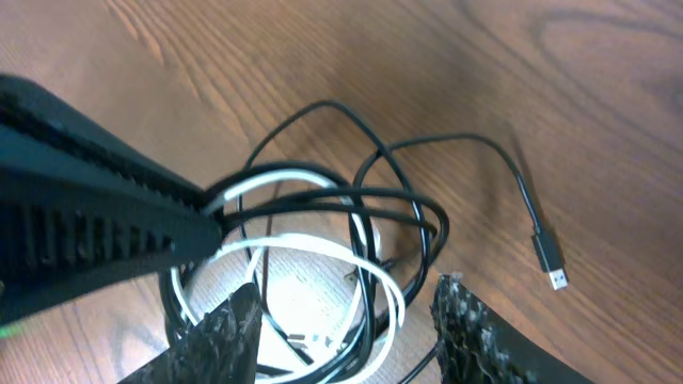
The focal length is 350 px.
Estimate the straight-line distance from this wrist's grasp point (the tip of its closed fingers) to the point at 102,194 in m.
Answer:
0.074

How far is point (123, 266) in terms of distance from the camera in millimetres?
112

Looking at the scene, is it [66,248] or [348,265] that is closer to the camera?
[66,248]

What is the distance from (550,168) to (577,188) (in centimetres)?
2.4

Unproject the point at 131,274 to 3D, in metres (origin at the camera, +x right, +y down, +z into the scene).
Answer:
(-0.069, 0.028, 0.116)

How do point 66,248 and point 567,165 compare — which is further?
point 567,165

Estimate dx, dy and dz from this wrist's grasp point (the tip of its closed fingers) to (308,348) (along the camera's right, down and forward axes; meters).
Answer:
(-0.024, 0.096, 0.190)

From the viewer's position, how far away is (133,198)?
0.337ft

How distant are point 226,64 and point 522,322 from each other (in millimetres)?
364

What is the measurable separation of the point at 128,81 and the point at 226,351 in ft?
1.417

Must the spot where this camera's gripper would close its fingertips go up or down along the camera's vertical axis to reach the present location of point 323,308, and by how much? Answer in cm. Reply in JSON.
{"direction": "down", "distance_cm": 6.4}

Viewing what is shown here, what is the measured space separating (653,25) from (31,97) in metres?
0.389

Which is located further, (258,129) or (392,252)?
(258,129)

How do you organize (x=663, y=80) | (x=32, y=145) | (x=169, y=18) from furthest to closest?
(x=169, y=18), (x=663, y=80), (x=32, y=145)

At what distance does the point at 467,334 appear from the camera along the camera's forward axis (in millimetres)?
74

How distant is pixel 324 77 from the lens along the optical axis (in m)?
0.335

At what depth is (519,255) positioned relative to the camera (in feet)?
0.847

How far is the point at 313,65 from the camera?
1.122 ft

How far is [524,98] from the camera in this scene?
28.1 cm

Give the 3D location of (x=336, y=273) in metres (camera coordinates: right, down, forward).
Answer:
(-0.001, 0.070, 0.292)

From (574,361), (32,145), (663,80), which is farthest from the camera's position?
(663,80)

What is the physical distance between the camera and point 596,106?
265 millimetres

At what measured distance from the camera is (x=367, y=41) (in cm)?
33.1

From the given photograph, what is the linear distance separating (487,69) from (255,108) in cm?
21.9

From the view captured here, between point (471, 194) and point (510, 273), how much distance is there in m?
0.066

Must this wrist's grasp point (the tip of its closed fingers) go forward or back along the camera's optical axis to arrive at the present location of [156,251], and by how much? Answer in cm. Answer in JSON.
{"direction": "forward", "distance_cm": 2.1}

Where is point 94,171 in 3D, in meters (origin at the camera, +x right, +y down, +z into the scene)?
(-0.071, -0.006, 0.100)
